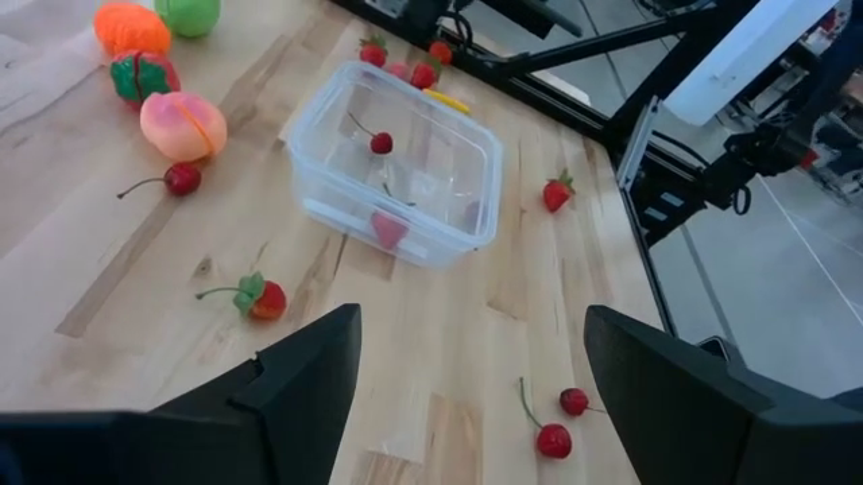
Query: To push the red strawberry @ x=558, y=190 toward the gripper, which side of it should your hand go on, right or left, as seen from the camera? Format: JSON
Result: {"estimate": "right"}
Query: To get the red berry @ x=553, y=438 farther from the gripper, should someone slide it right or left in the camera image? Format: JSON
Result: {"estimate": "right"}
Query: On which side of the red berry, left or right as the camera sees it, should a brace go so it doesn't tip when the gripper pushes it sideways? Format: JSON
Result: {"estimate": "right"}
